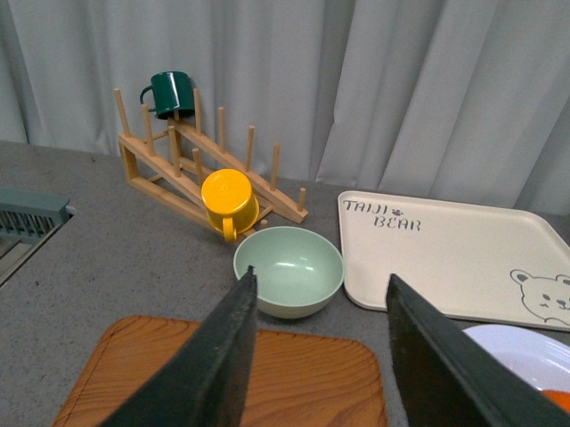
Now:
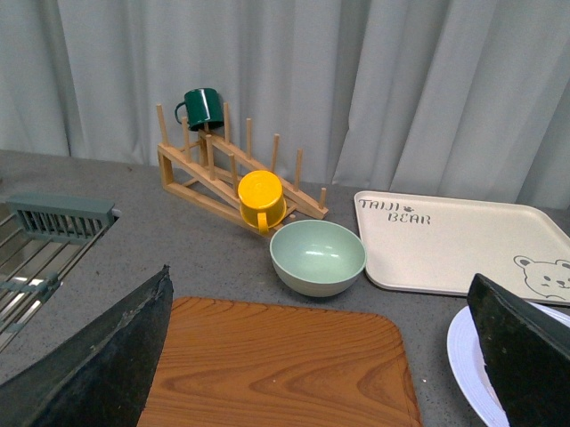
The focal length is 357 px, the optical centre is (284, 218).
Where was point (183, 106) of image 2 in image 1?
[150, 91]
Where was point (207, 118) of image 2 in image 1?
[177, 106]
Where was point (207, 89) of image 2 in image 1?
[176, 72]
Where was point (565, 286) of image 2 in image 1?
[566, 306]
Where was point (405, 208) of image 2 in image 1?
[394, 211]
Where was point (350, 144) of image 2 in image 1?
[335, 139]
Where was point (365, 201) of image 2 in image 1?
[350, 202]
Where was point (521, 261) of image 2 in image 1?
[518, 277]
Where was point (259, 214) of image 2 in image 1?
[224, 220]
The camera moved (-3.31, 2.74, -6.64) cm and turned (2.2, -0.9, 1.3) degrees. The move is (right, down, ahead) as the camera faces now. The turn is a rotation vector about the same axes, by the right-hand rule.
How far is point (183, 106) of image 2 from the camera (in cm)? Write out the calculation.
Same point in image 1: (150, 91)
Lens distortion: small
Without the rotation = (150, 91) rotated by (-2.2, 0.9, -1.3) degrees = (155, 110)
Disparity in x = 155 - 183 = -28 px
Pixels from centre = 155 - 284 = -129 px
Depth = (focal length * move right - pixels from centre * move ahead) / disparity = (357 * (-3.31) - (-129) * (-6.64)) / (-28) = (-1181.67 - 856.56) / (-28) = -2038.23 / (-28) = 72.8 cm
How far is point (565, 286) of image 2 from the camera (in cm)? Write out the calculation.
Same point in image 1: (566, 306)
Lens distortion: small
Without the rotation = (566, 306) rotated by (-2.2, 0.9, -1.3) degrees = (580, 315)
Disparity in y = 315 - 286 = 29 px
Pixels from centre = 315 - 218 = 97 px
Depth = (focal length * move down - pixels from centre * move ahead) / disparity = (357 * 2.74 - 97 * (-6.64)) / 29 = (978.18 - (-644.08)) / 29 = 1622.26 / 29 = 55.9 cm
